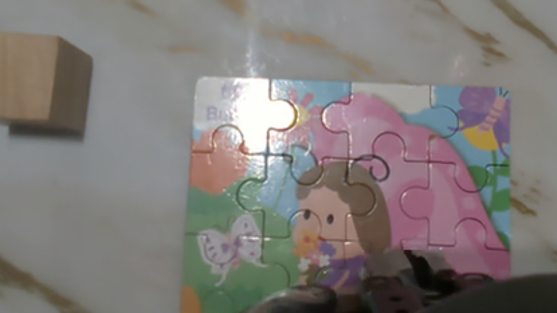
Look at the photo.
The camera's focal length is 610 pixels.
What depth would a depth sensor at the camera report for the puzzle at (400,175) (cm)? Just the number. 22.6
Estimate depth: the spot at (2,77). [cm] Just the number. 21.1
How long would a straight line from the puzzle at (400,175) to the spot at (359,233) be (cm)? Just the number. 2.7
